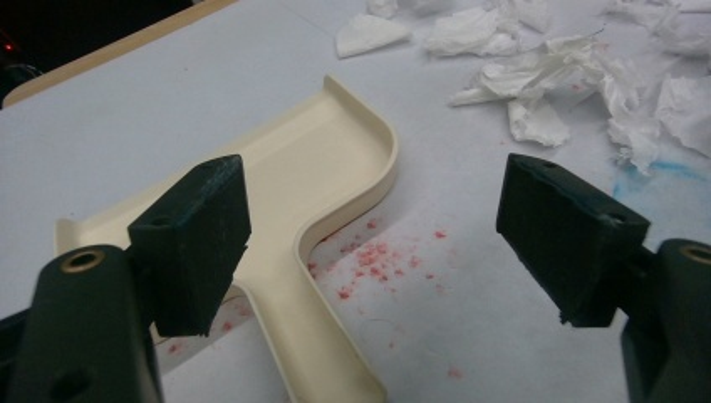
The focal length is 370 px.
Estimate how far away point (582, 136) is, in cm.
18.4
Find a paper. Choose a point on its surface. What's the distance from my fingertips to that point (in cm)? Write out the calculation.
Where the fingertips would meet: at (371, 186), depth ≈ 10.8 cm
Paper: at (369, 32), depth ≈ 27.5 cm
Forward = object depth − fingertip depth = 27.5 − 10.8 = 16.7 cm
Right of the fingertips ≈ 0.6 cm
Down from the fingertips ≈ -12.3 cm
Total distance = √(forward² + right² + down²) = √(16.7² + 0.6² + (-12.3)²) = 20.7 cm
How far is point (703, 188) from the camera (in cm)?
15.6
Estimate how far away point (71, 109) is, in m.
0.295
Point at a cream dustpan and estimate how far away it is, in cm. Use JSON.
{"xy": [319, 155], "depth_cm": 20.8}
